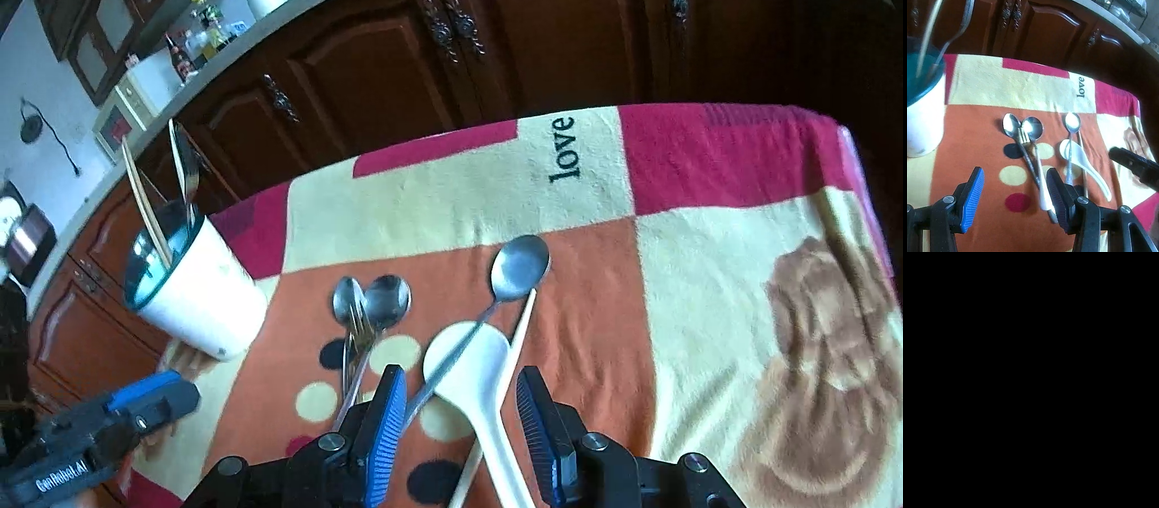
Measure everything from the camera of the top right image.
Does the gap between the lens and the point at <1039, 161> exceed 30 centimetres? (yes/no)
no
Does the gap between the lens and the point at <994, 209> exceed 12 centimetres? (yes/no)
yes
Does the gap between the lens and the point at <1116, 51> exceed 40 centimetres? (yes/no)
yes
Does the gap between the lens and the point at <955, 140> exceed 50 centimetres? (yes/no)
no
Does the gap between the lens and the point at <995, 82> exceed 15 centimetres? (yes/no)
yes
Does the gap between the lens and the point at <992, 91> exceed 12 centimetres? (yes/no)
yes
